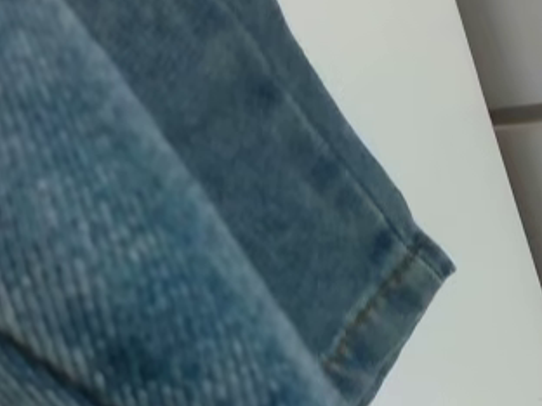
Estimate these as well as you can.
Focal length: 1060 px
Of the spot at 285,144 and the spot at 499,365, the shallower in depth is the spot at 285,144.
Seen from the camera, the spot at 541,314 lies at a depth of three hundred fifty-eight millimetres.
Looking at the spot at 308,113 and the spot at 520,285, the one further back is the spot at 520,285.
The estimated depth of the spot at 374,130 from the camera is three hundred sixteen millimetres.
